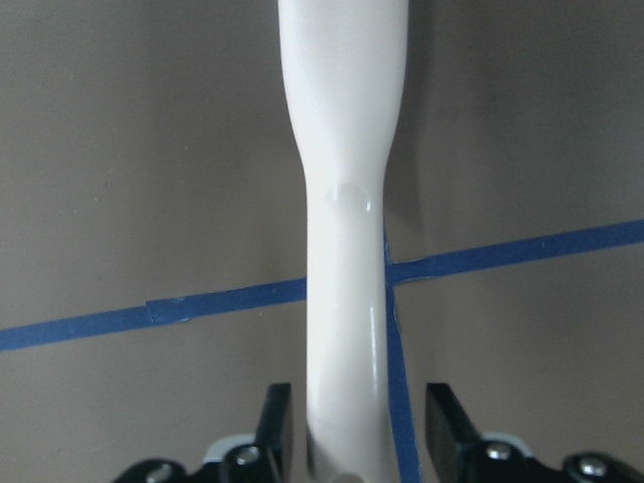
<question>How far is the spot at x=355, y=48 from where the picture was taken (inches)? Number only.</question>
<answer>5.3</answer>
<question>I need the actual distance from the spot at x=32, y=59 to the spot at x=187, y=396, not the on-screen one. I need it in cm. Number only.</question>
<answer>15.4</answer>
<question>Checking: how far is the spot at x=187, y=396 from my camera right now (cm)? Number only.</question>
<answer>20.8</answer>
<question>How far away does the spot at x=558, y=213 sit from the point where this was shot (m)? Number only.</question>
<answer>0.197</answer>
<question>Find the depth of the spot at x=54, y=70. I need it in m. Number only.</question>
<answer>0.184</answer>
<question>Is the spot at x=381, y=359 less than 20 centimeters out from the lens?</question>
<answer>Yep.</answer>
